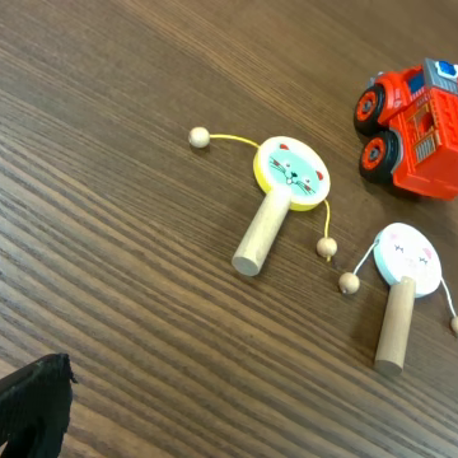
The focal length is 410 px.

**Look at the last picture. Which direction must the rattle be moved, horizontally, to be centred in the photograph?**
left

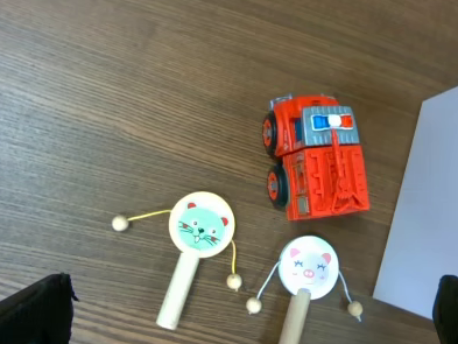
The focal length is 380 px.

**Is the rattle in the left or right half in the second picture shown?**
right

